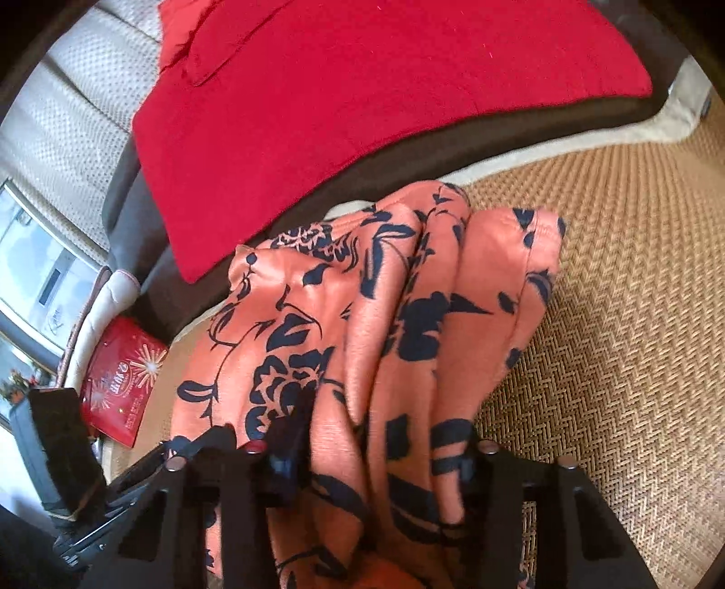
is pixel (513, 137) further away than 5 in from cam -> Yep
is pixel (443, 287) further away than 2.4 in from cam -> Yep
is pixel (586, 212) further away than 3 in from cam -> Yep
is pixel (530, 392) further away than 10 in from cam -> Nope
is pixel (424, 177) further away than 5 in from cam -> Yep
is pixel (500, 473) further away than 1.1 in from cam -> Yep
